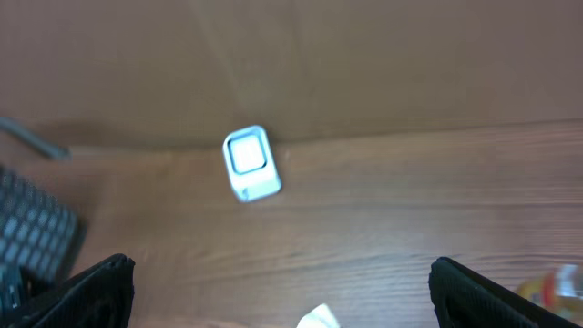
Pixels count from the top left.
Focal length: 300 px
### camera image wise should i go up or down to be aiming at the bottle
In the gripper's camera frame, the direction toward the bottle is down.

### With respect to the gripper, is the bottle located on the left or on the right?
With respect to the fingers, the bottle is located on the right.

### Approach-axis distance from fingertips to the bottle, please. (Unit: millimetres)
Moving straight along its axis, the tool tip reaches the level of the bottle after 180 mm.

